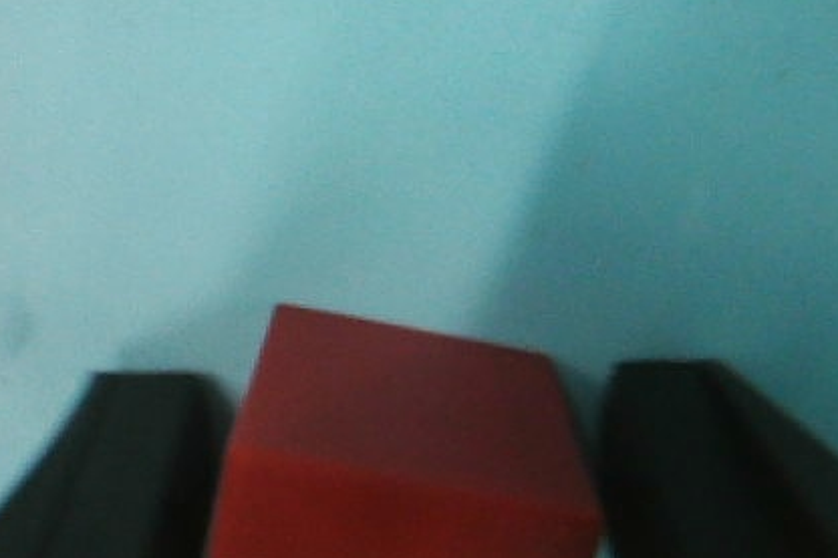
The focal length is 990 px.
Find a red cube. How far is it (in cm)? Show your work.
Position in the image: (407, 524)
Endpoints: (220, 488), (593, 554)
Apparent size = sqrt((593 - 220)^2 + (554 - 488)^2) = 379 px
True size ≈ 3.5 cm
Depth = focal length * true size / apparent size = 990 * 3.5 / 379 = 9.1 cm
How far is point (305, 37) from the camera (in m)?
0.11
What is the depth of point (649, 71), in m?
0.12
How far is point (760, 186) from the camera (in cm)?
11.7
